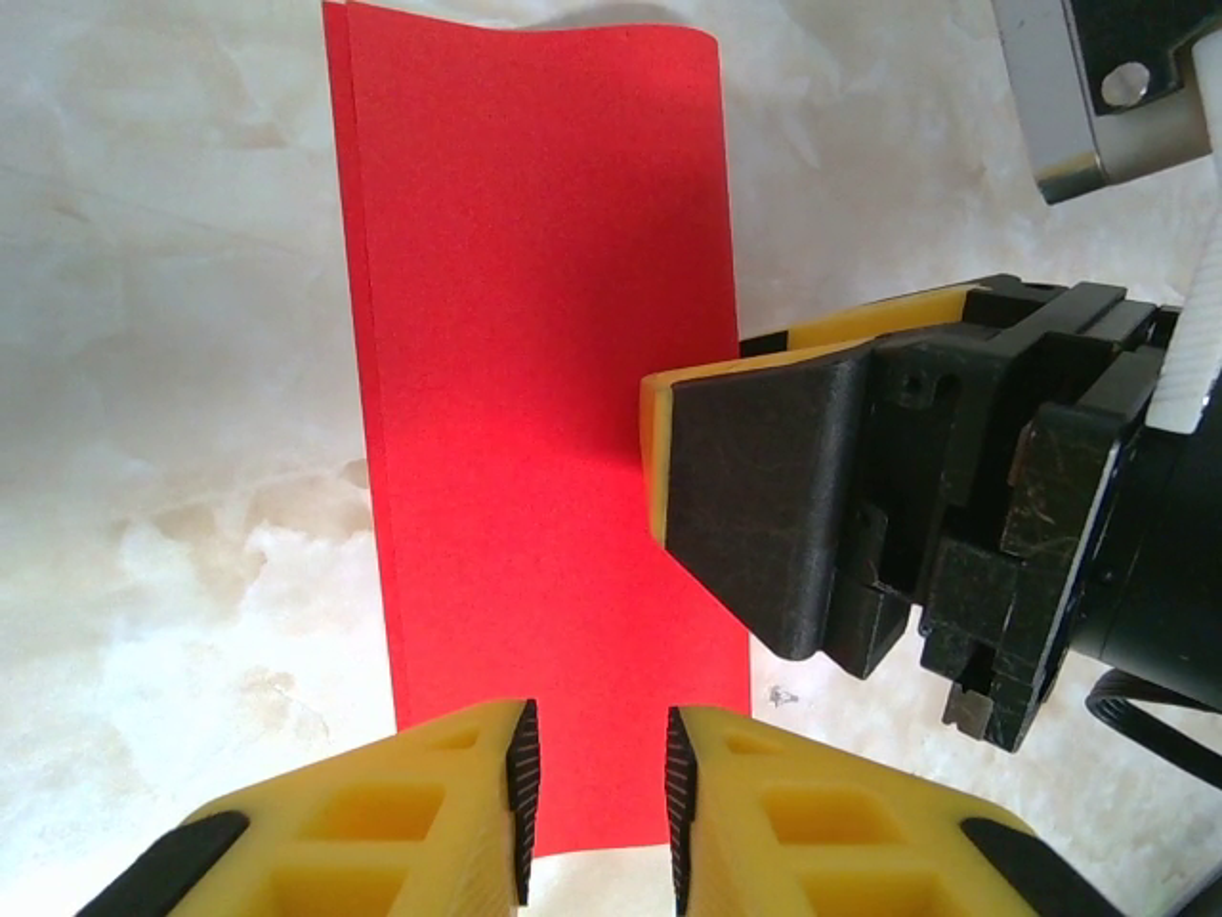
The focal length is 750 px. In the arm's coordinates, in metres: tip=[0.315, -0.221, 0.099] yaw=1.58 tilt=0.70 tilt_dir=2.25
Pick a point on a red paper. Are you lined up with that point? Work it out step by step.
Red paper: pixel (531, 176)
Where the gripper would land if lowered vertically: (389, 606)
Gap right in the picture ≈ 0.033 m
Gap up in the picture ≈ 0.099 m
Picture right, in the arm's axes = (cos(yaw), sin(yaw)) = (cos(1.58), sin(1.58)) = (-0.009, 1.000)
Picture up, in the arm's axes = (-sin(yaw), cos(yaw)) = (-1.000, -0.009)
Move = gap right × picture right + gap up × picture up = 0.033 × (-0.009, 1.000) + 0.099 × (-1.000, -0.009) = (-0.099, 0.032) m
Goal = tip + move = (0.315, -0.221) + (-0.099, 0.032) = (0.216, -0.189) m
Length of the move = √((-0.099)² + 0.032²) = 0.104 m
Lined up (within 0.02 m)? 0.104 ≥ 0.02, so no
